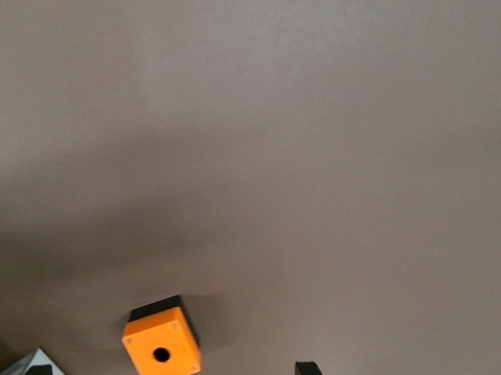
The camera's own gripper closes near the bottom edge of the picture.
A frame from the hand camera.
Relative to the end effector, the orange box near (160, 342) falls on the left.
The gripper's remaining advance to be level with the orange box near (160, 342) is 31.2 centimetres.
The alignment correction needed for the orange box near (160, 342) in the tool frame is 3.5 centimetres left and 12.3 centimetres down.
